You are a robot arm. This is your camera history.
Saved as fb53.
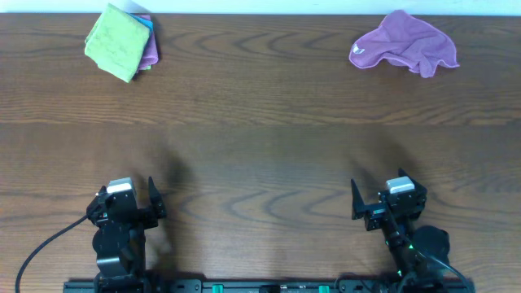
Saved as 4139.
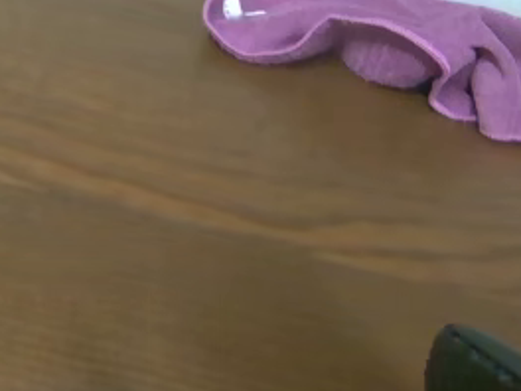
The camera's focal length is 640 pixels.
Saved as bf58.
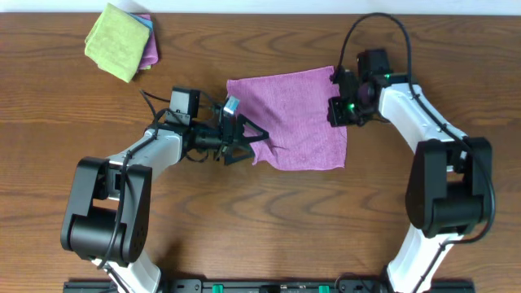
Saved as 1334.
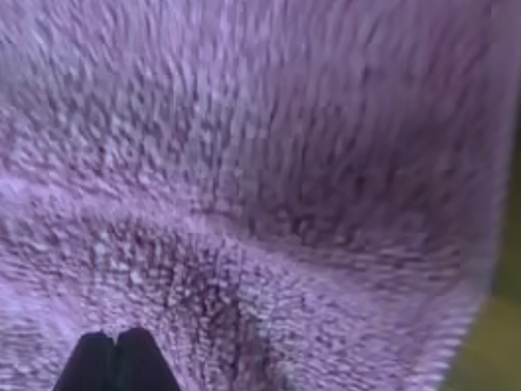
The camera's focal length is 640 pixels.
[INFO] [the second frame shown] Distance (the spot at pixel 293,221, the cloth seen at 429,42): 18.1 cm.
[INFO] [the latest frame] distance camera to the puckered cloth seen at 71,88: 12.8 cm.
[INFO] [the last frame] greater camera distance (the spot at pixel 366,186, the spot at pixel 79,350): The spot at pixel 366,186.
